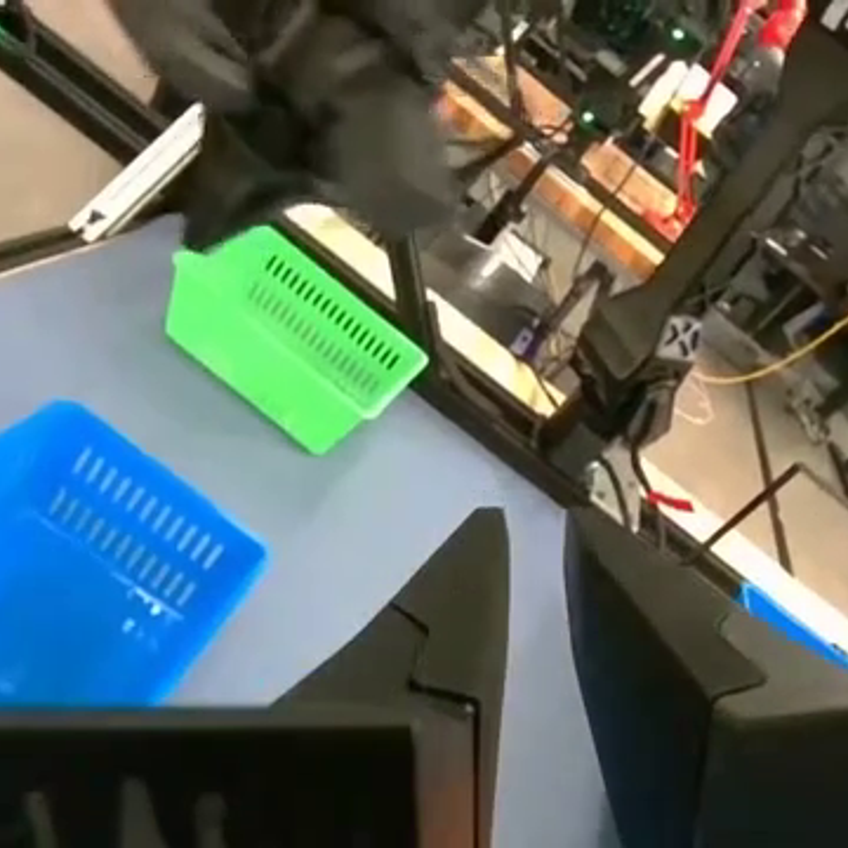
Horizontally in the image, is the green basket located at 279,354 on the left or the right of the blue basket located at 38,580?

Right

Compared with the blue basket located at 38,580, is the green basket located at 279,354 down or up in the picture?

Up

